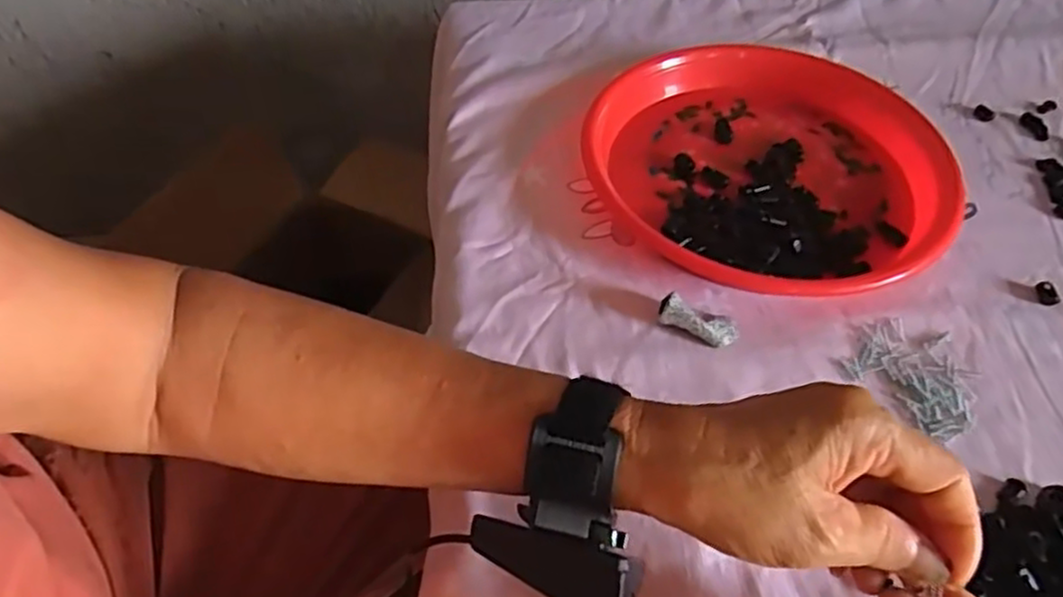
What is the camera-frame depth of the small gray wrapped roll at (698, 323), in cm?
43.2
